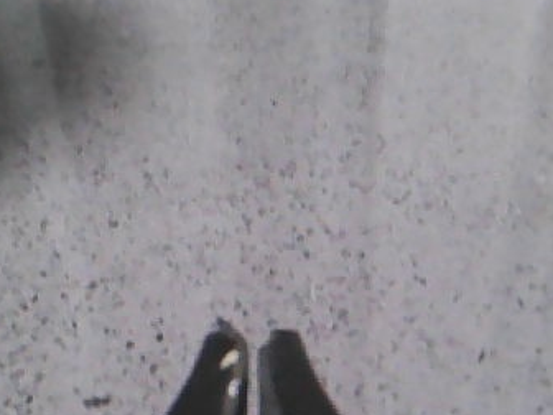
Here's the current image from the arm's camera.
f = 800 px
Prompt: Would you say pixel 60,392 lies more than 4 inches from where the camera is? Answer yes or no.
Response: yes

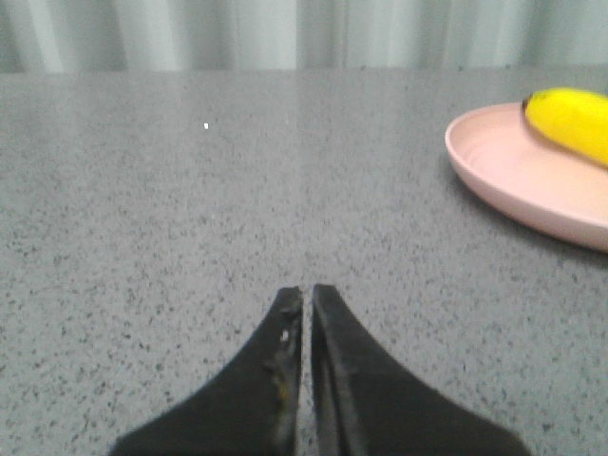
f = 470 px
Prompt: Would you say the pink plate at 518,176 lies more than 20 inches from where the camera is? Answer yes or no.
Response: no

